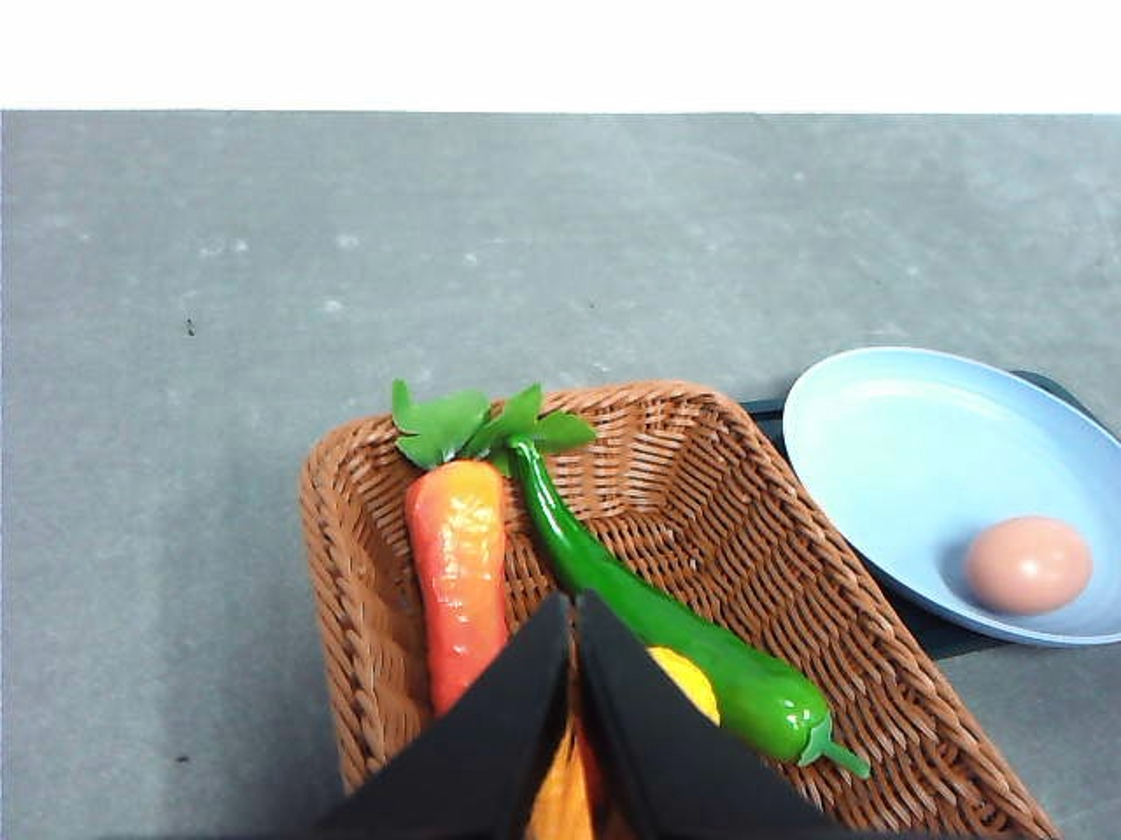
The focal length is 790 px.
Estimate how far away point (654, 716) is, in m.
0.086
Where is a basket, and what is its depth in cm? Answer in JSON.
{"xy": [678, 485], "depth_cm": 38.0}
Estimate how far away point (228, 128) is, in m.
0.627
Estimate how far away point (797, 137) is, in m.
0.784
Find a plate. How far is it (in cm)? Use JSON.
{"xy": [920, 447], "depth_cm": 46.3}
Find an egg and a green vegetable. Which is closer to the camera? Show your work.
Egg: pixel (1029, 564), depth ≈ 36.4 cm
Green vegetable: pixel (773, 707), depth ≈ 27.8 cm
Depths: 27.8 < 36.4
Answer: green vegetable
